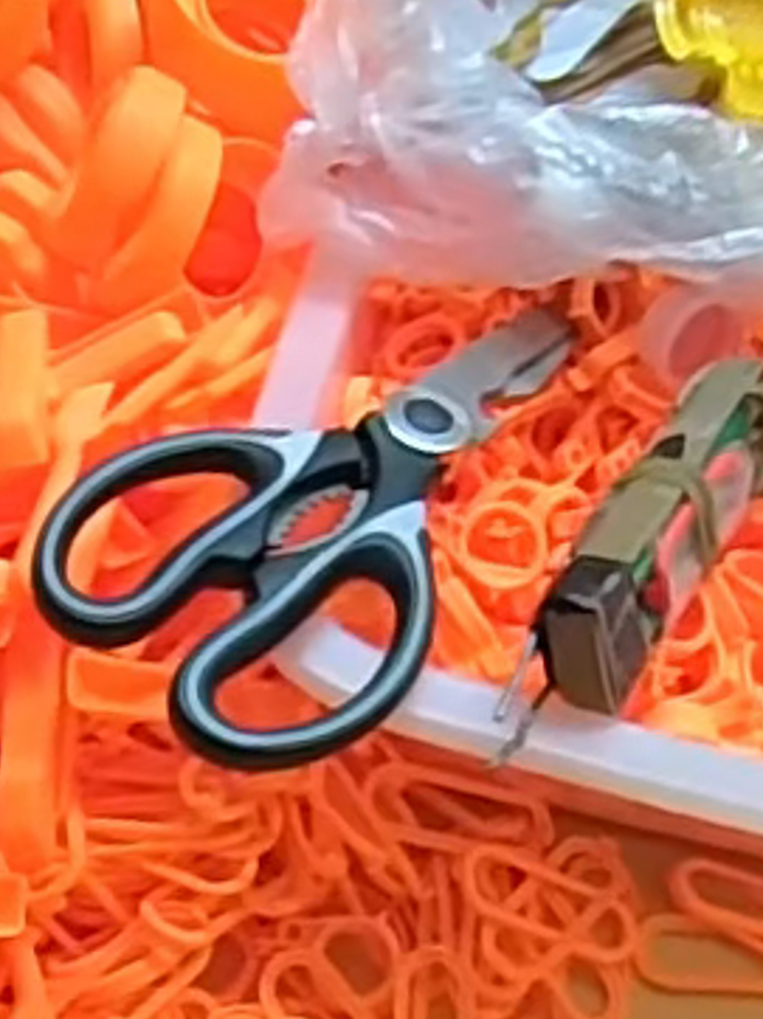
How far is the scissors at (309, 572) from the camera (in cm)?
40.0
